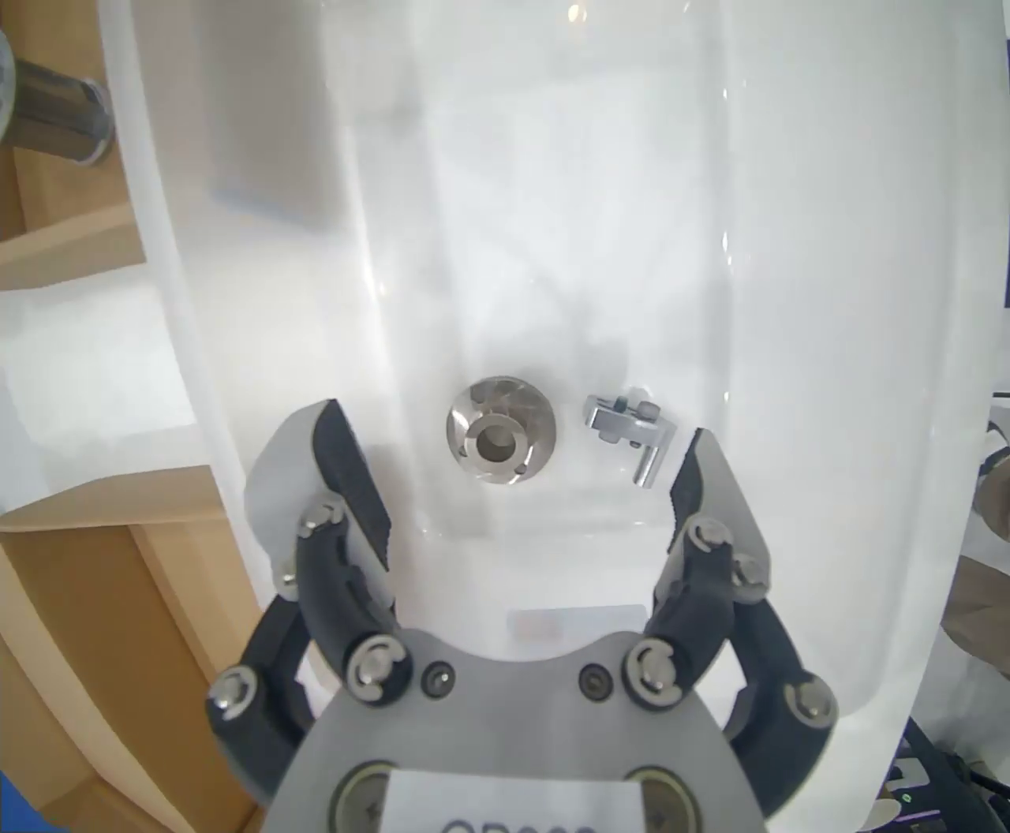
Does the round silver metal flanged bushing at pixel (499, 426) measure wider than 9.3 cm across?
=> No.
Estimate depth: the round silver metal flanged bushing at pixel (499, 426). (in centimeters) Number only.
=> 17.1
